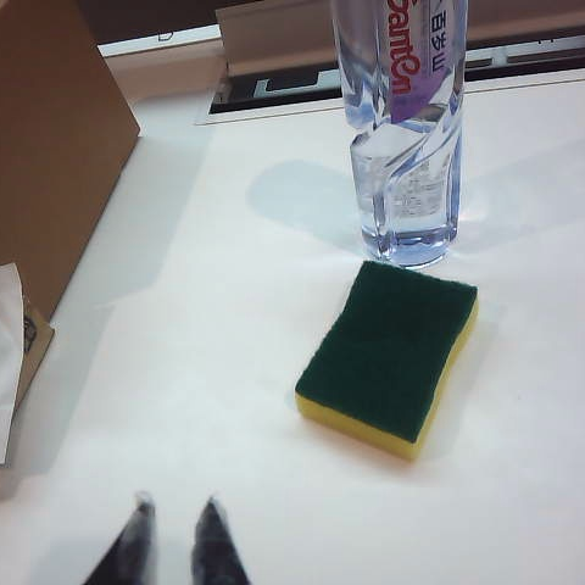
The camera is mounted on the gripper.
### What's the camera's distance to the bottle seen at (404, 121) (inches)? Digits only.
11.1

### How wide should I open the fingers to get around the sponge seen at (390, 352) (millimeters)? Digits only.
67

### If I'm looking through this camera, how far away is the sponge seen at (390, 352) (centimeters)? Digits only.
31.0

